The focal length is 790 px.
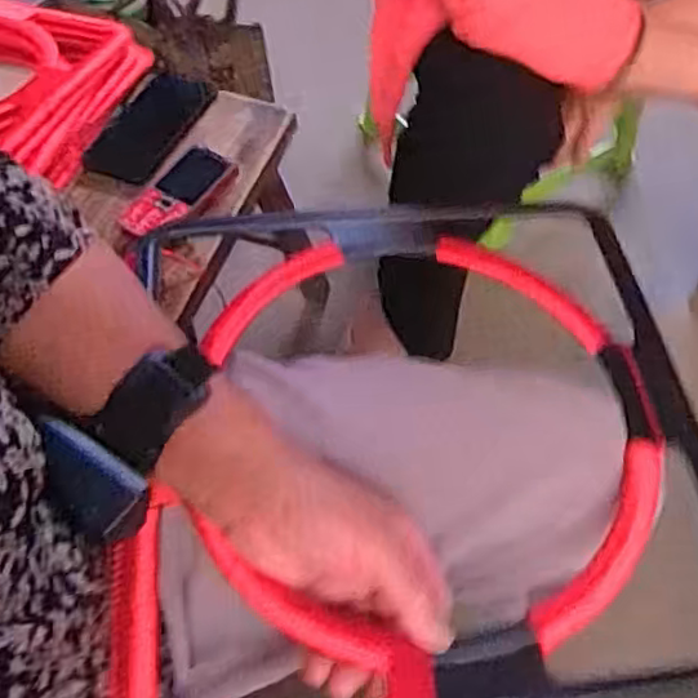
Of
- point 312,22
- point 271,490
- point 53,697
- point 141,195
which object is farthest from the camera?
point 312,22

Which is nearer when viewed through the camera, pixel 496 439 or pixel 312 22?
pixel 496 439

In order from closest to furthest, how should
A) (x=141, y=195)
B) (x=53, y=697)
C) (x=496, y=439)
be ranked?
(x=53, y=697) → (x=496, y=439) → (x=141, y=195)

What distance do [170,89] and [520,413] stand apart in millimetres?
594

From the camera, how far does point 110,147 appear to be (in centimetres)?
82.9

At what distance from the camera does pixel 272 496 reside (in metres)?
0.378

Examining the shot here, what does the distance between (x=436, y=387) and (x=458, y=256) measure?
0.333 feet

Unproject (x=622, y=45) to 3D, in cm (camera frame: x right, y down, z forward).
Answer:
(22.3, -24.7, 61.9)

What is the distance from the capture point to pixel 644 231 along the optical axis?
4.054 feet

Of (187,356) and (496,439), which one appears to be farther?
(496,439)

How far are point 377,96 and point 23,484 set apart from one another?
676 millimetres

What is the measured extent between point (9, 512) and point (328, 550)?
0.157 meters

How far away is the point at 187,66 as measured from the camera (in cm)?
102.5

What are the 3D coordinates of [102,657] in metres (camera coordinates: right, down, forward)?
(-0.108, 0.134, 0.357)

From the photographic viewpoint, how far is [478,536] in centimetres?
44.5

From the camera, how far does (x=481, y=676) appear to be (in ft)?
1.244

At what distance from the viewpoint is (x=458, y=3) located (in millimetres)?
620

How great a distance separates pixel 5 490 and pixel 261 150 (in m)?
0.606

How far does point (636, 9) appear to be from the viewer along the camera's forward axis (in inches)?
24.04

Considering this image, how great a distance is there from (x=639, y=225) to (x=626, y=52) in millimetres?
664

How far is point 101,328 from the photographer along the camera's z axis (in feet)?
1.278

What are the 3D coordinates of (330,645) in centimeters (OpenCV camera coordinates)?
(-0.8, 14.2, 38.8)

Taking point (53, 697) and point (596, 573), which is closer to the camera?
point (53, 697)
